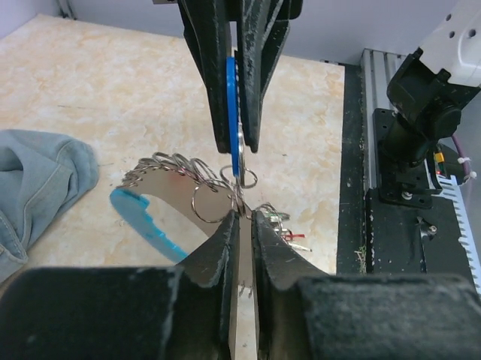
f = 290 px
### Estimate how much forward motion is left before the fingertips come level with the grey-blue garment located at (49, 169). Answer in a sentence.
The along-axis distance from the fingertips to the grey-blue garment works out to 6 in.

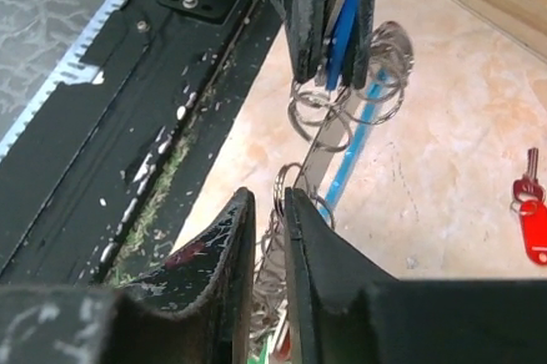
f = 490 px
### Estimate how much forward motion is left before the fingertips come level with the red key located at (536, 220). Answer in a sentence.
The along-axis distance from the fingertips to the red key located at (536, 220) works out to 4 in.

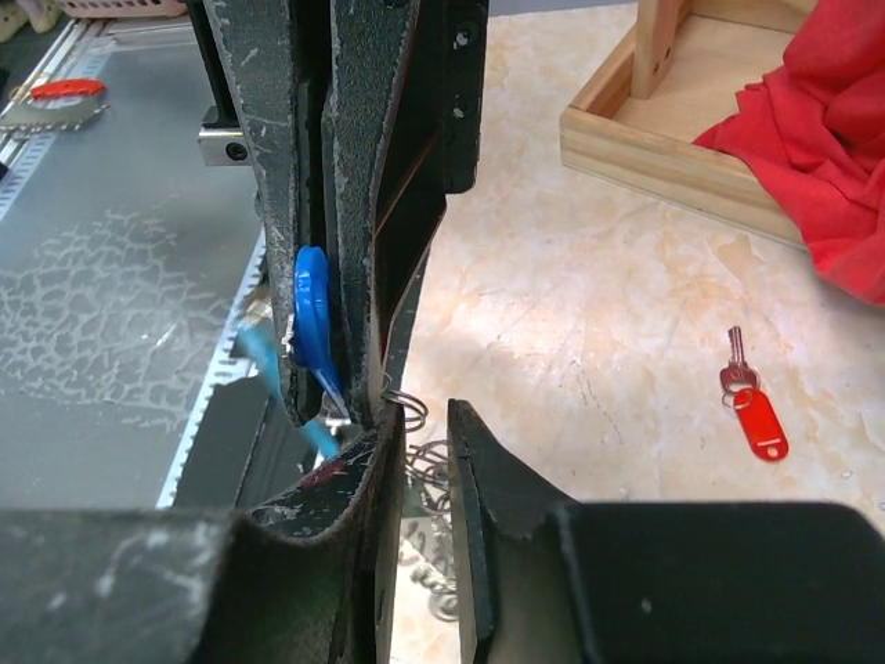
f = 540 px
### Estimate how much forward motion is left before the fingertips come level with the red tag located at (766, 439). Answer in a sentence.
The along-axis distance from the fingertips to the red tag located at (766, 439) works out to 3 in.

